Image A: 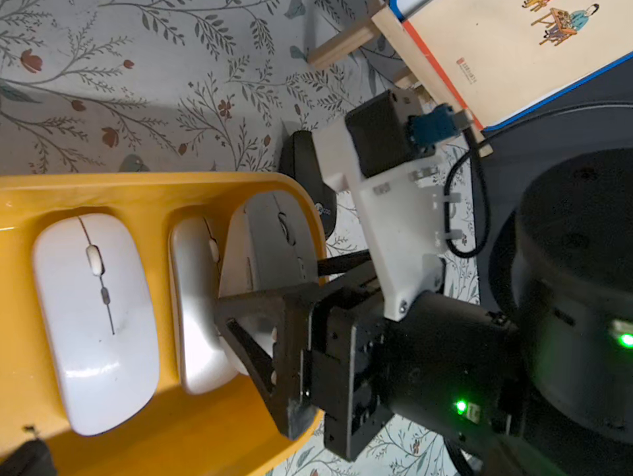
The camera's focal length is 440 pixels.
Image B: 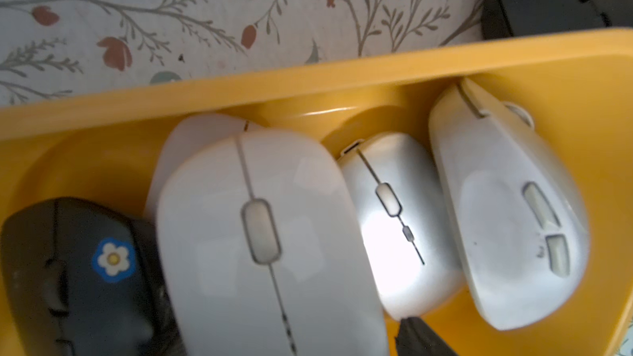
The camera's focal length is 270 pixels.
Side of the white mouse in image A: left.
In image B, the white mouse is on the right.
